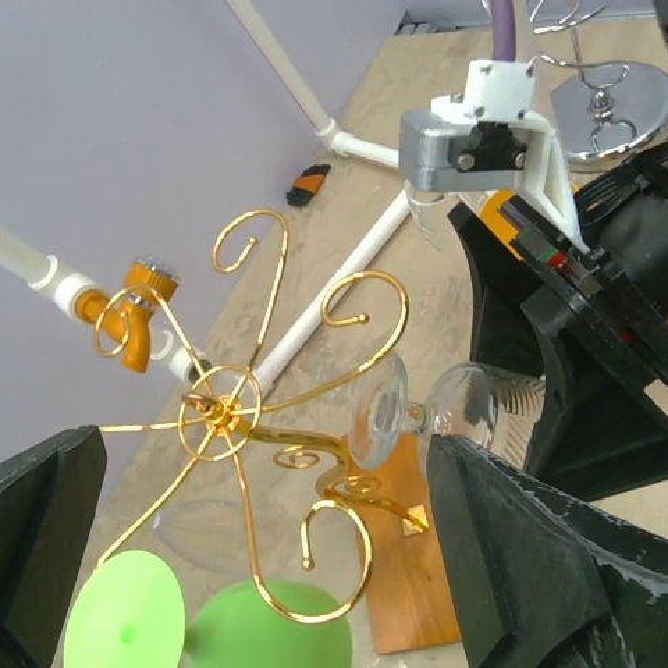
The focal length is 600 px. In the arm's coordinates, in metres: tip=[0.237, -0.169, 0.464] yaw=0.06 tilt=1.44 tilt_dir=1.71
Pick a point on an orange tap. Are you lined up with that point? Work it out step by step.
Orange tap: pixel (148, 274)
Spot straight below the gripper: (571, 635)
Offset right in the picture: about -0.195 m
Offset up in the picture: about 0.223 m
Picture right, in the arm's axes = (cos(yaw), sin(yaw)) = (cos(0.06), sin(0.06)) = (0.998, 0.060)
Picture up, in the arm's axes = (-sin(yaw), cos(yaw)) = (-0.060, 0.998)
Move = offset right * picture right + offset up * picture up = -0.195 * (0.998, 0.060) + 0.223 * (-0.060, 0.998) = (-0.208, 0.211) m
Target = tip + move = (0.237, -0.169) + (-0.208, 0.211) = (0.029, 0.042) m
Distance to move = sqrt((-0.208)^2 + 0.211^2) = 0.296 m
Lined up (within 0.02 m)? 0.296 >= 0.02, so no
